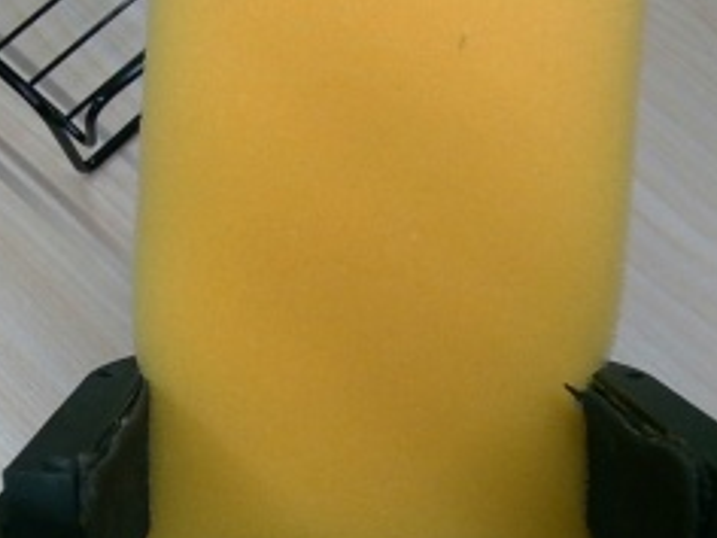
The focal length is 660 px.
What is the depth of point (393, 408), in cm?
9.2
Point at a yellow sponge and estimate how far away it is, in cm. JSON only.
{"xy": [390, 135], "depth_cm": 8.9}
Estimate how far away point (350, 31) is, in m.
0.088
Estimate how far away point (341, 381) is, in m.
0.092
